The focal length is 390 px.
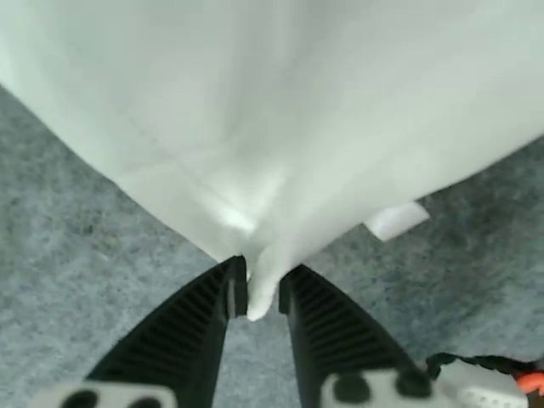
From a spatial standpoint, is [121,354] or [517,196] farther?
[517,196]

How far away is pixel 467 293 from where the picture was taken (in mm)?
170

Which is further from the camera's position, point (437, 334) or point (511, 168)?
point (437, 334)

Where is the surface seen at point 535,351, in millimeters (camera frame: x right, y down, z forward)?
(155, 85, 219)

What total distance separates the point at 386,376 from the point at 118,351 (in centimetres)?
5.7

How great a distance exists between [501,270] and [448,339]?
46 mm

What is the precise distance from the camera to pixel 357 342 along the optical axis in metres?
0.09

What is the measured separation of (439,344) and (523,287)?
0.154 feet

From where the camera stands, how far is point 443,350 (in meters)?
0.20

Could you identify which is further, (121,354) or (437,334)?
(437,334)

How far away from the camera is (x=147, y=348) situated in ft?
0.28

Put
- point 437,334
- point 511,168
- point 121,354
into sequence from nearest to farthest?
point 121,354
point 511,168
point 437,334

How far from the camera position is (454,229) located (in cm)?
14.3

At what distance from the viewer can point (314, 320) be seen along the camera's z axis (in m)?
0.10

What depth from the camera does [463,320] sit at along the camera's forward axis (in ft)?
0.60

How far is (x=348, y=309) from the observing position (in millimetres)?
97

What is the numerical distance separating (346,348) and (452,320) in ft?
0.39

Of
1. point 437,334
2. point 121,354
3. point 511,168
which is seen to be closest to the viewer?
point 121,354

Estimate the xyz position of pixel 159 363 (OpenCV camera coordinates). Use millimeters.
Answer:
(-22, 35, 83)

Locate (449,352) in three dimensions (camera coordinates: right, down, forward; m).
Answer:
(0.094, 0.076, 0.198)

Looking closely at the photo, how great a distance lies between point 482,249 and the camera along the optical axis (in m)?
0.15

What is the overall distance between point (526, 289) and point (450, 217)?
0.07 metres
